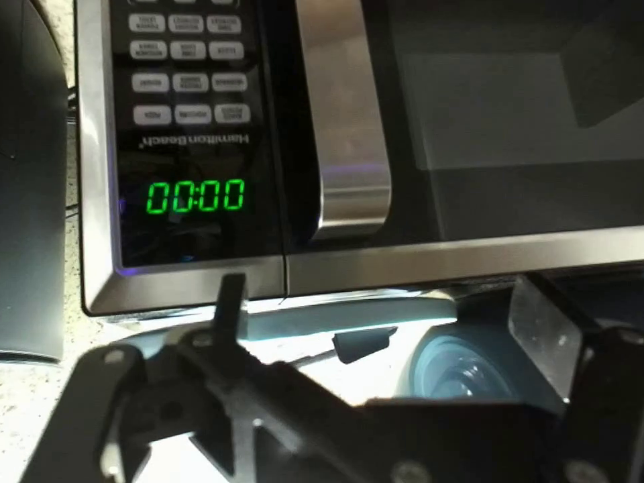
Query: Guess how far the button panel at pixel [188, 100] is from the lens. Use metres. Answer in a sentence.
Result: The button panel at pixel [188, 100] is at a depth of 0.232 m.
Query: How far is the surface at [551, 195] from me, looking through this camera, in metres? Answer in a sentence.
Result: The surface at [551, 195] sits 0.272 m from the camera.
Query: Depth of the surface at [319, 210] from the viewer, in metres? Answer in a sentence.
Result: The z-distance from the camera to the surface at [319, 210] is 0.208 m.
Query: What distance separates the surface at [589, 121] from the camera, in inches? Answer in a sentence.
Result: From the viewpoint of this photo, the surface at [589, 121] is 11.6 in away.
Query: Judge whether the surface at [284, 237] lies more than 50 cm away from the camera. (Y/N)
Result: N
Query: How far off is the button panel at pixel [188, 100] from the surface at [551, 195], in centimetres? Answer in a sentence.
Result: A string stretched from the surface at [551, 195] to the button panel at pixel [188, 100] would measure 19.5 cm.
